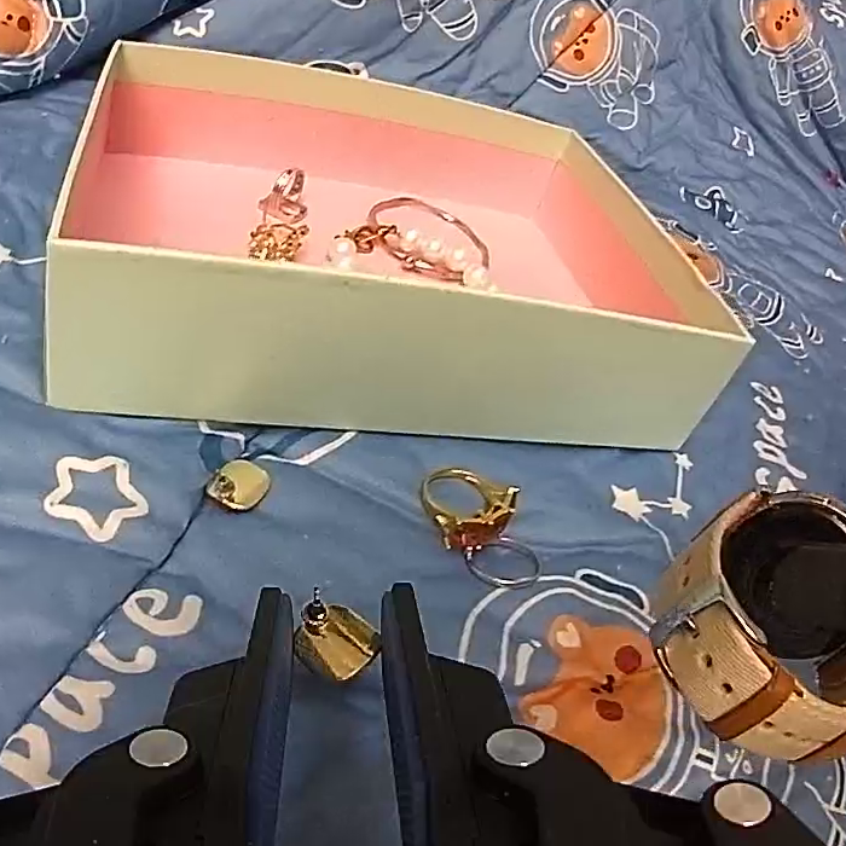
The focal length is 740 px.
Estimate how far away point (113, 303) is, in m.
0.156
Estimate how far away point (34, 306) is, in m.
0.192
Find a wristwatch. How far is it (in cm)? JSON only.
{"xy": [754, 638], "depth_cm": 10.7}
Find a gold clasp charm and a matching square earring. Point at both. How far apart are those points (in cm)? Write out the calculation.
Gold clasp charm: pixel (469, 514), depth ≈ 18.8 cm
Matching square earring: pixel (237, 487), depth ≈ 17.5 cm
Gap across the image ≈ 5.8 cm
Depth gap = 18.8 - 17.5 = 1.3 cm
Distance = √(gap across the image² + depth gap²) = √(5.8² + 1.3²) = 5.9 cm
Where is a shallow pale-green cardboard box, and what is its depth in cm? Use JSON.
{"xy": [342, 357], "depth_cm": 17.9}
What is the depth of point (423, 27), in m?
0.366
